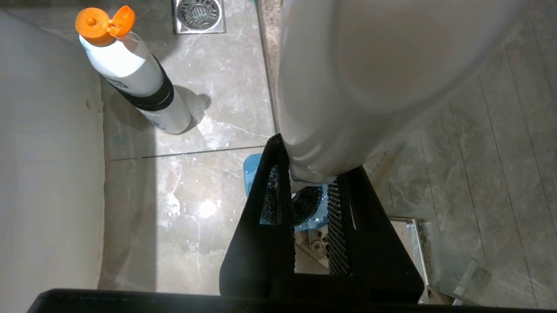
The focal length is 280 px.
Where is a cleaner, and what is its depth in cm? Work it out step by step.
Position in the image: (122, 60)
Edge pixels: (110, 83), (155, 58)
Apparent span = √((155 - 110)² + (83 - 58)²) = 51 px
True span ≈ 5.6 cm
Depth = focal length · true span / apparent span = 280 · 5.6 / 51 = 30.7 cm
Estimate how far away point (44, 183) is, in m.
0.336
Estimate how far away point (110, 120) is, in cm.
50.4
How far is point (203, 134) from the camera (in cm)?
51.7
